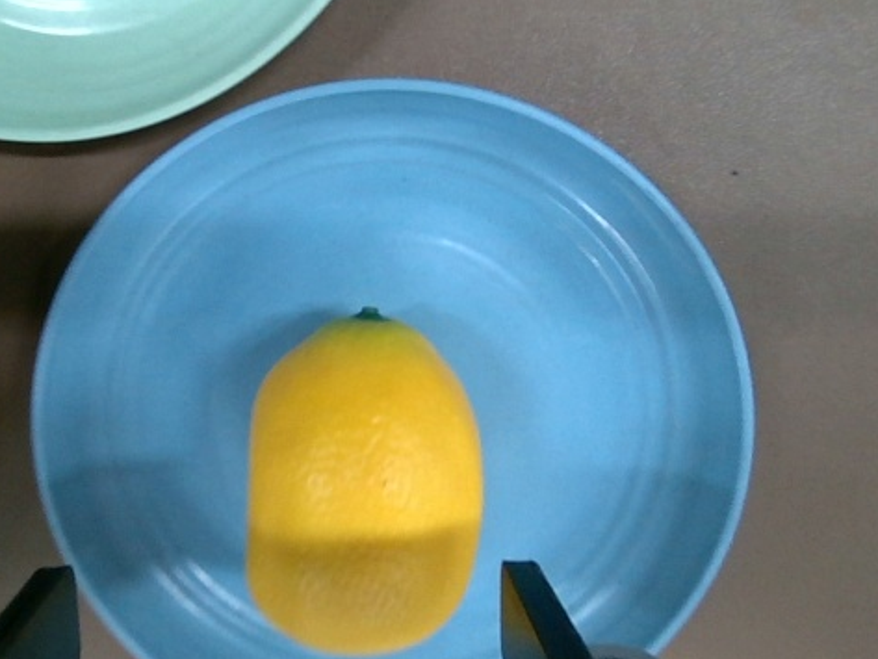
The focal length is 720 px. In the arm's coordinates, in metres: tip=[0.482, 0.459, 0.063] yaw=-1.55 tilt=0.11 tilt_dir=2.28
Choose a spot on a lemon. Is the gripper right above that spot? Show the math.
Lemon: at (368, 485)
Going straight down, the gripper lands at: (289, 576)
Error right in the picture: about 0.017 m
Error up in the picture: about 0.020 m
Picture right, in the arm's axes = (cos(yaw), sin(yaw)) = (cos(-1.55), sin(-1.55)) = (0.021, -1.000)
Picture up, in the arm's axes = (-sin(yaw), cos(yaw)) = (1.000, 0.021)
Move = error right * picture right + error up * picture up = 0.017 * (0.021, -1.000) + 0.020 * (1.000, 0.021) = (0.020, -0.017) m
Goal = tip + move = (0.482, 0.459) + (0.020, -0.017) = (0.502, 0.442) m
Length of the move = sqrt(0.020^2 + (-0.017)^2) = 0.026 m
Lined up (within 0.02 m)? 0.026 >= 0.02, so no
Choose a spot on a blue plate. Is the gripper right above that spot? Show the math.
Blue plate: at (611, 314)
Going straight down, the gripper lands at: (289, 576)
Error right in the picture: about 0.084 m
Error up in the picture: about 0.051 m
Picture right, in the arm's axes = (cos(yaw), sin(yaw)) = (cos(-1.55), sin(-1.55)) = (0.021, -1.000)
Picture up, in the arm's axes = (-sin(yaw), cos(yaw)) = (1.000, 0.021)
Move = error right * picture right + error up * picture up = 0.084 * (0.021, -1.000) + 0.051 * (1.000, 0.021) = (0.053, -0.083) m
Goal = tip + move = (0.482, 0.459) + (0.053, -0.083) = (0.535, 0.376) m
Length of the move = sqrt(0.053^2 + (-0.083)^2) = 0.098 m
Lined up (within 0.02 m)? 0.098 >= 0.02, so no
